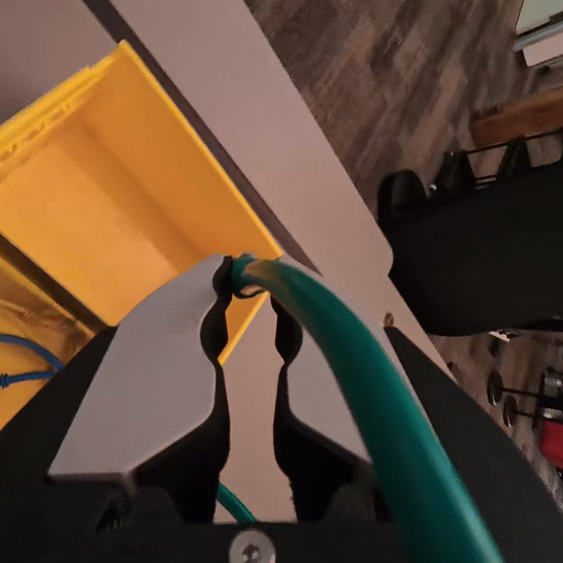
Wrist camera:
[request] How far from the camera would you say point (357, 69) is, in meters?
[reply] The depth is 1.857 m.
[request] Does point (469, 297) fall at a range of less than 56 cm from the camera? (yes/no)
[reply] No.
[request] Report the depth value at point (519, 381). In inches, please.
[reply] Maybe 135.1 in.
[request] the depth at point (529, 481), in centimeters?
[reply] That's 6.5 cm.
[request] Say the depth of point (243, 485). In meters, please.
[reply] Estimated at 0.458 m.
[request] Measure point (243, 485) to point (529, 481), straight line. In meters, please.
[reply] approx 0.453 m
